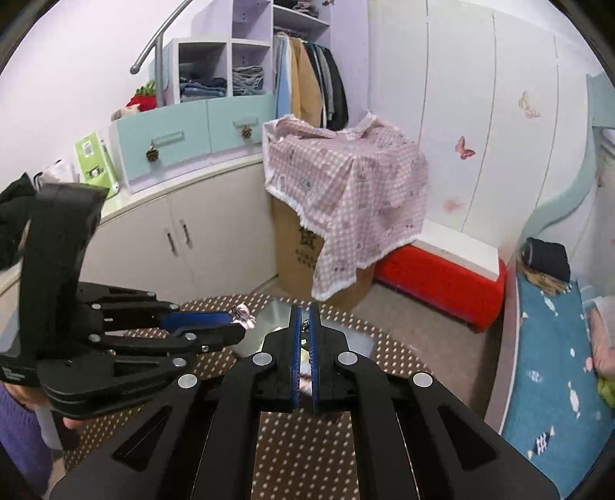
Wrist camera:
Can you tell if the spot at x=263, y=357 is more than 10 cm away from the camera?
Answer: No.
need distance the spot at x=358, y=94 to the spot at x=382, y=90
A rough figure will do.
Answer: Roughly 15 cm.
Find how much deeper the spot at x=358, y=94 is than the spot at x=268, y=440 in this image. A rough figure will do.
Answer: Roughly 96 cm.
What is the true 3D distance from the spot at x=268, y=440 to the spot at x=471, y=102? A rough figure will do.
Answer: Roughly 152 cm.
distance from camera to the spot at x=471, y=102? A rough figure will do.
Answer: Roughly 82 cm.
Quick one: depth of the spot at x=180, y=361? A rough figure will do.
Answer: Roughly 11 cm.
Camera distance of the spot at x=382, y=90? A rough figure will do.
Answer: Roughly 111 cm.
